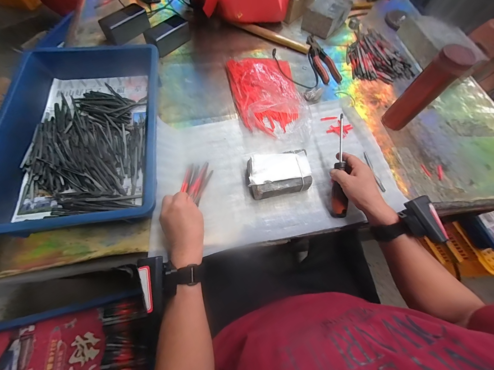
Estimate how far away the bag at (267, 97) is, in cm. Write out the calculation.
Edge pixels: (233, 100), (304, 101)
Physical size across the line of sight ≈ 18.0 cm
Size in the image = √((304 - 233)² + (101 - 100)²) = 71 px
Focal length ≈ 210 px
Distance = focal length · physical size / size in the image = 210 · 18.0 / 71 = 53.2 cm
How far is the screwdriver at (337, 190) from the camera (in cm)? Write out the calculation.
Edge pixels: (342, 113), (336, 217)
Physical size across the line of sight ≈ 20.4 cm
Size in the image = √((342 - 336)² + (217 - 113)²) = 104 px
Distance = focal length · physical size / size in the image = 210 · 20.4 / 104 = 41.2 cm
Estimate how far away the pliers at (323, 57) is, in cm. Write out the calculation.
Edge pixels: (308, 36), (339, 83)
Physical size across the line of sight ≈ 17.2 cm
Size in the image = √((339 - 308)² + (83 - 36)²) = 56 px
Distance = focal length · physical size / size in the image = 210 · 17.2 / 56 = 64.5 cm
